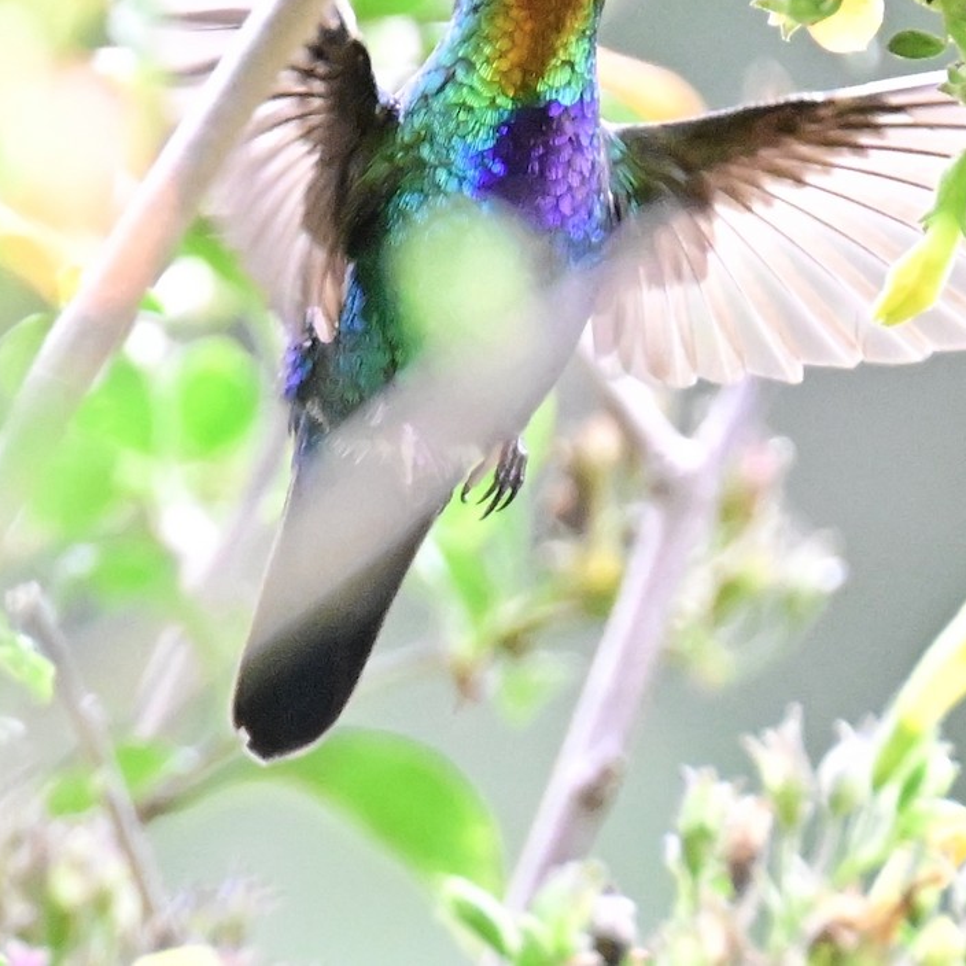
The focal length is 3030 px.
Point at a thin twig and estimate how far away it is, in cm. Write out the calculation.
Position in the image: (633, 627)
Endpoints: (524, 903), (726, 390)
Apparent size = √((726 − 524)² + (903 − 390)²) = 551 px
True size ≈ 5.2 cm
Distance from the camera = focal length × true size ÷ apparent size = 3030 × 5.2 ÷ 551 = 28.6 cm
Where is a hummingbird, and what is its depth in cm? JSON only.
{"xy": [619, 243], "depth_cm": 27.4}
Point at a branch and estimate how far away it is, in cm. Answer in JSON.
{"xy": [102, 316], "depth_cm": 21.5}
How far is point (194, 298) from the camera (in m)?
0.302
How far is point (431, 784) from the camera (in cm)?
29.6
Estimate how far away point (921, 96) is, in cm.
25.2
